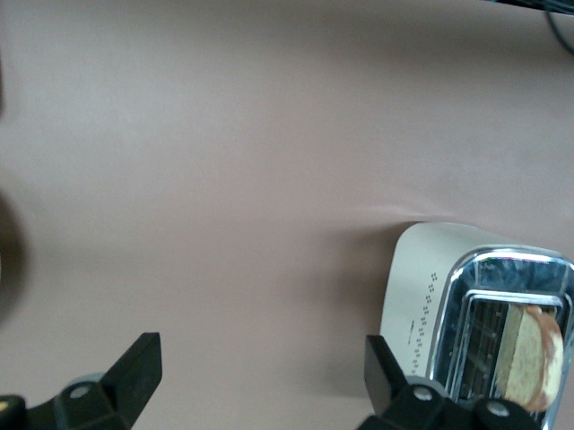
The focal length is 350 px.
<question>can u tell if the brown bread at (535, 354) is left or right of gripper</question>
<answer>right</answer>
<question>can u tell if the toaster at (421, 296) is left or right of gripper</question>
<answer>right</answer>
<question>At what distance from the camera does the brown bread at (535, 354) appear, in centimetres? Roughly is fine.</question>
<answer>34 cm</answer>
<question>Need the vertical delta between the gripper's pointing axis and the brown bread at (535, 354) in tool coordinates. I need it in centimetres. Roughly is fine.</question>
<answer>down: 10 cm</answer>
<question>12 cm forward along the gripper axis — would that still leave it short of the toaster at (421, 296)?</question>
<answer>yes</answer>
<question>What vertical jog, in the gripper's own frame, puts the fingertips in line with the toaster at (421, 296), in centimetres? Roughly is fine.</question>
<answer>down: 6 cm</answer>
